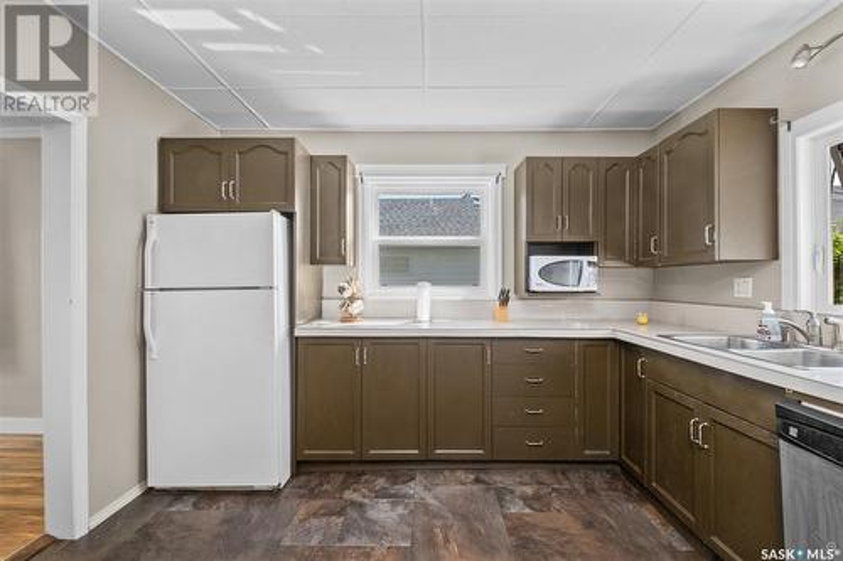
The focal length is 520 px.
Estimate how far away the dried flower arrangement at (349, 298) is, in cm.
377.9
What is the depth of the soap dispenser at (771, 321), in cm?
248.8
